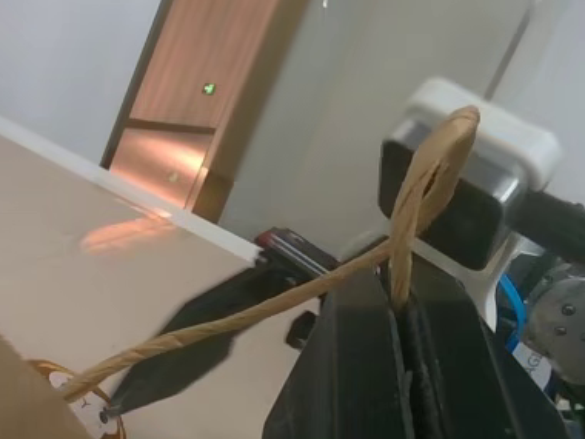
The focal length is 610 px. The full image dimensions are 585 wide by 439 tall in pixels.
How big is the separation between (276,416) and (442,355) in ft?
0.065

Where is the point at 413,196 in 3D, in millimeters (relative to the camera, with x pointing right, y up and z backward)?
(17, 3, -86)

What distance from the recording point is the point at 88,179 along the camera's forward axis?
796 mm

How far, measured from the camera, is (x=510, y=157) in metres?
0.155

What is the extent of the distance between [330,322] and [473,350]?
1.7 cm

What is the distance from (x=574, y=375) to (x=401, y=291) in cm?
22.7

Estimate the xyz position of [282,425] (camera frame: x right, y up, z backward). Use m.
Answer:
(-0.001, -0.022, -0.064)

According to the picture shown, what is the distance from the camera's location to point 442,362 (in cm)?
6.3

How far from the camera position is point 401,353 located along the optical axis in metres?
0.068

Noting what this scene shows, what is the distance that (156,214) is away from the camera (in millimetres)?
772

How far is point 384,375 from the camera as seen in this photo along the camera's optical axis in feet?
0.205

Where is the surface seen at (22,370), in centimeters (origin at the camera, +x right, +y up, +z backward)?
(-7.4, -4.2, -16.9)

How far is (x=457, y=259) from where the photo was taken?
17.2cm

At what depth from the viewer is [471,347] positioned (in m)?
0.065

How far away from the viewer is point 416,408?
0.062 metres
